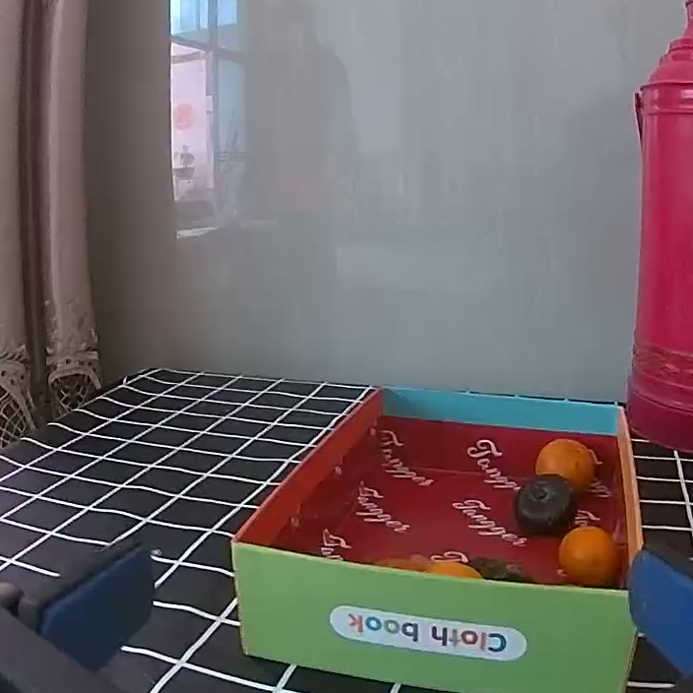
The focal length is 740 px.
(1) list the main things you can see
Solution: A flask, a curtain, a checked tablecloth, an open box with orange and dark round fruit-like items in it, and two blue gripper jaws.
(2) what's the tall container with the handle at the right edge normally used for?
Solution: It looks like a vacuum flask, normally used to keep water hot.
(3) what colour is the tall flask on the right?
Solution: Pinkish red
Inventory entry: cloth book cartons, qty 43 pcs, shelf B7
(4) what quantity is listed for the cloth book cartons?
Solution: 43 pcs
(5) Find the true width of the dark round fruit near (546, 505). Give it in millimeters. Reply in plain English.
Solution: I'd say 38mm.
